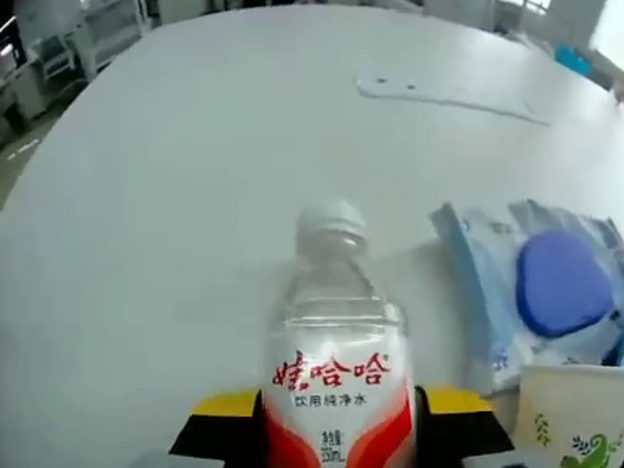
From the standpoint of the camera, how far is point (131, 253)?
169mm

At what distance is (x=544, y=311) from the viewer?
0.131m

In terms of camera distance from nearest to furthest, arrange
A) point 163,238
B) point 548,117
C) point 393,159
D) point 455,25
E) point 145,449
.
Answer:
point 145,449
point 163,238
point 393,159
point 548,117
point 455,25

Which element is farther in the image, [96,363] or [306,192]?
[306,192]

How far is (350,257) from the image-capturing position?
0.353ft

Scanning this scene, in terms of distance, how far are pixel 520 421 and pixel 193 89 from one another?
40.4 centimetres

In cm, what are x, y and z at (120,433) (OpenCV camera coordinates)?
(-10.5, 10.1, 10.4)

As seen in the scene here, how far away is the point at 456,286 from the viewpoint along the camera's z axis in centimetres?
15.6

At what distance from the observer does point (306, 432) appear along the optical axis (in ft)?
0.227

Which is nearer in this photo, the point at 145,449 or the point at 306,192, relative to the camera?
the point at 145,449

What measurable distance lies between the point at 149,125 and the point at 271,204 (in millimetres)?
186

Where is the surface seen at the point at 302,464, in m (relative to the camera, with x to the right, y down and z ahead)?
(-0.004, 0.065, 0.065)

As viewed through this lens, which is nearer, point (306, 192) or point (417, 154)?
point (306, 192)

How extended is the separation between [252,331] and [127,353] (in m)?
0.076

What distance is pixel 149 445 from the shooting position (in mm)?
103

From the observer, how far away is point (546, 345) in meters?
0.123

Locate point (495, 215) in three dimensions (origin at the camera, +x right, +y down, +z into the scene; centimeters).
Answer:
(12.1, -1.5, 16.9)

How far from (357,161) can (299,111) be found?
0.086 m

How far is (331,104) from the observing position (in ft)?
0.878

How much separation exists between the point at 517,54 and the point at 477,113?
589 millimetres

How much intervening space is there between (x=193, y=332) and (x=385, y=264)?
113 millimetres

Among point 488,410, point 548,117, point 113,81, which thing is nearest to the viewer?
point 488,410

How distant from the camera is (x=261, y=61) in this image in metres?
0.342
